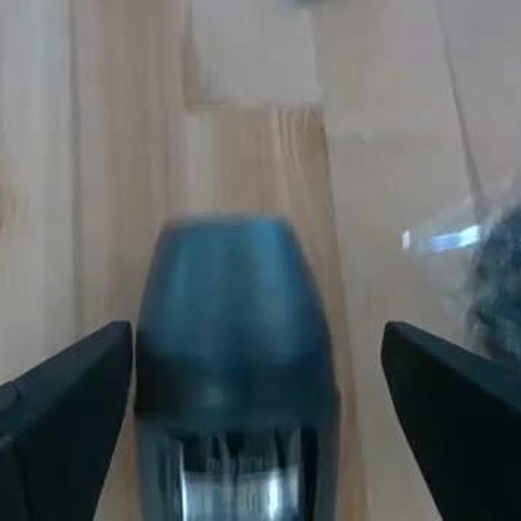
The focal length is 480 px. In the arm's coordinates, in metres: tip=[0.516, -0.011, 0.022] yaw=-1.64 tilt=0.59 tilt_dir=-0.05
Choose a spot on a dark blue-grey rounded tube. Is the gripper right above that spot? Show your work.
Dark blue-grey rounded tube: at (235, 322)
Spot straight below the gripper: (267, 343)
Gap right in the image ≈ -0.007 m
Gap up in the image ≈ 0.004 m
Image right, in the arm's axes = (cos(yaw), sin(yaw)) = (cos(-1.64), sin(-1.64)) = (-0.069, -0.998)
Image up, in the arm's axes = (-sin(yaw), cos(yaw)) = (0.998, -0.069)
Move = gap right × image right + gap up × image up = -0.007 × (-0.069, -0.998) + 0.004 × (0.998, -0.069) = (0.004, 0.007) m
New position = tip + move = (0.516, -0.011) + (0.004, 0.007) = (0.520, -0.004) m
Length of the move = √(0.004² + 0.007²) = 0.008 m
Lined up (within 0.02 m)? 0.008 < 0.02, so yes
